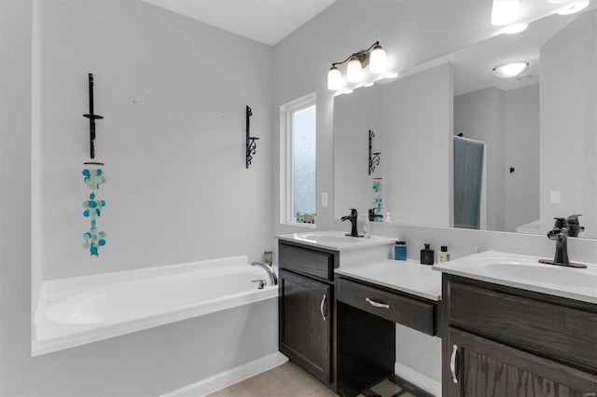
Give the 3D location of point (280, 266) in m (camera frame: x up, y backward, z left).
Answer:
(-0.48, -2.18, 0.13)

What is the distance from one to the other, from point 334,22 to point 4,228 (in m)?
2.39

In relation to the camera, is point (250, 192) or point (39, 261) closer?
point (39, 261)

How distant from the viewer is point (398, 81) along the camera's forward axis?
194cm

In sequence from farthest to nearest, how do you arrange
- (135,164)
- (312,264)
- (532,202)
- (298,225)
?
(298,225)
(135,164)
(312,264)
(532,202)

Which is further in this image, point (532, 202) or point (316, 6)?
point (316, 6)

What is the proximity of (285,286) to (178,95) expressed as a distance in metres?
1.77

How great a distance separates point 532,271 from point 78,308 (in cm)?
248

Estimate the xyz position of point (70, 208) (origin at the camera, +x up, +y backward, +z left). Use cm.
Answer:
(-7, -208, 155)

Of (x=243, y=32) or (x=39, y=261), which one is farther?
(x=243, y=32)

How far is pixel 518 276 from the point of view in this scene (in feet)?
4.13

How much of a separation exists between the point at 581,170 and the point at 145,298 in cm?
266

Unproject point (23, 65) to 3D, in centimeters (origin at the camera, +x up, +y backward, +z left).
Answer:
(58, -134, 120)

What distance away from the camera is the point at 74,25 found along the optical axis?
2090 millimetres

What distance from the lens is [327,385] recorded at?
1795 mm

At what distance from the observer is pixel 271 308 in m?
2.23

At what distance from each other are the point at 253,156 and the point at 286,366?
6.03 feet

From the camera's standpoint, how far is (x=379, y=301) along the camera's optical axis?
1456mm

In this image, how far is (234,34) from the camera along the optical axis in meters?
2.81

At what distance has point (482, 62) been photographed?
1.57m

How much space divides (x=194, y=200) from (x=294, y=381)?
5.25ft

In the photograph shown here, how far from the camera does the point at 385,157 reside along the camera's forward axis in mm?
2025

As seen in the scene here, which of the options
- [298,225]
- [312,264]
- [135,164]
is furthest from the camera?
[298,225]
